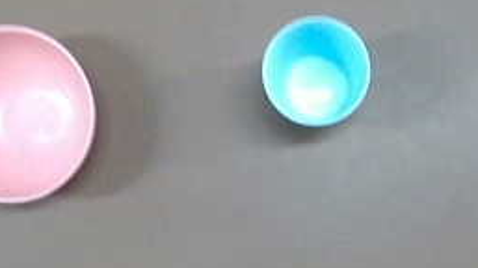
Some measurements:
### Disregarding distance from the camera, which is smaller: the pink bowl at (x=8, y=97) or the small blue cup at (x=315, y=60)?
The small blue cup

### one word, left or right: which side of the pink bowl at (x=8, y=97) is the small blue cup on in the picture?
Right

